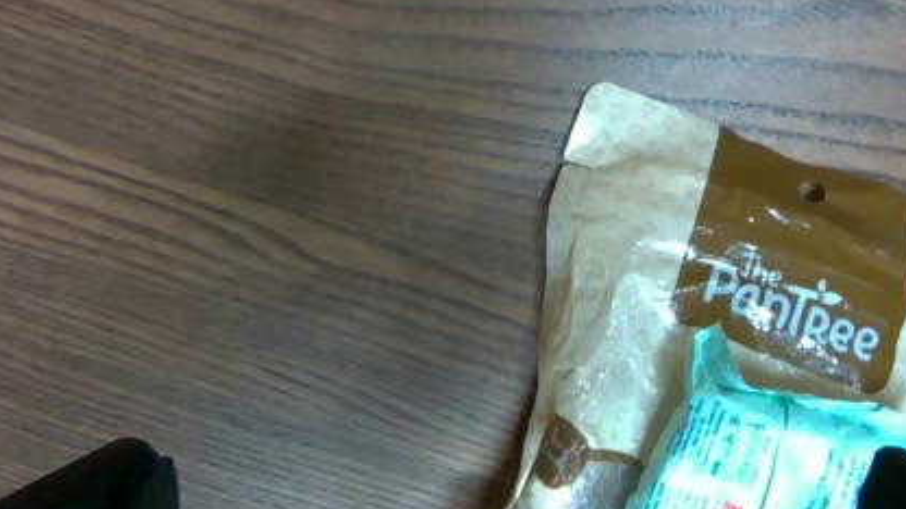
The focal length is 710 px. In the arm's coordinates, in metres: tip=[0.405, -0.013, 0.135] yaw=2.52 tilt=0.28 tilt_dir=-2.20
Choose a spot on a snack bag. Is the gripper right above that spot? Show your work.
Snack bag: pixel (856, 286)
Where the gripper would land: (500, 261)
Error right in the picture ≈ 0.107 m
Error up in the picture ≈ -0.001 m
Picture right, in the arm's axes = (cos(yaw), sin(yaw)) = (cos(2.52), sin(2.52)) = (-0.813, 0.582)
Picture up, in the arm's axes = (-sin(yaw), cos(yaw)) = (-0.582, -0.813)
Move = error right × picture right + error up × picture up = 0.107 × (-0.813, 0.582) + (-0.001) × (-0.582, -0.813) = (-0.086, 0.063) m
Target = tip + move = (0.405, -0.013) + (-0.086, 0.063) = (0.319, 0.050) m
Length of the move = √((-0.086)² + 0.063²) = 0.107 m
Lined up (within 0.02 m)? 0.107 ≥ 0.02, so no
